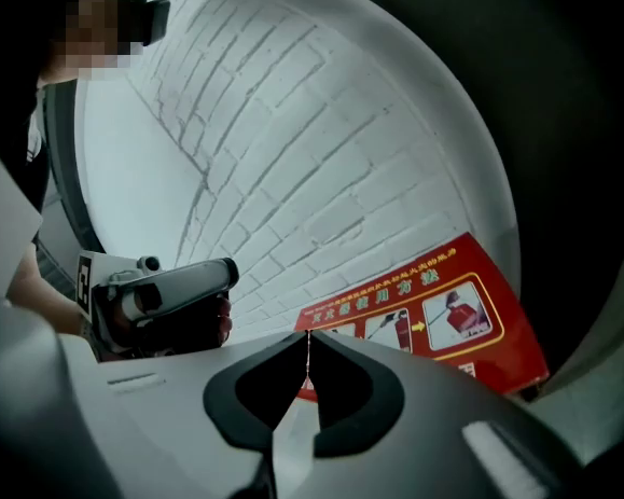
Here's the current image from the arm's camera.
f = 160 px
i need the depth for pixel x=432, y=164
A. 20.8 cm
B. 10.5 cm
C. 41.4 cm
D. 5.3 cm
A
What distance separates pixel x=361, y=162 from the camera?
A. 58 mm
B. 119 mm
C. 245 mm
C
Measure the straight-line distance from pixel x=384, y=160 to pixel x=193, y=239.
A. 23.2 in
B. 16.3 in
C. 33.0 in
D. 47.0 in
A
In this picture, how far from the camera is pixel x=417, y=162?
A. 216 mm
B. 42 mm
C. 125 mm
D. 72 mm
A
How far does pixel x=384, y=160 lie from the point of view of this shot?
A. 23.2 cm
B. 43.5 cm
A
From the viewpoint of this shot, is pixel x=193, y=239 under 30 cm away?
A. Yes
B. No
B
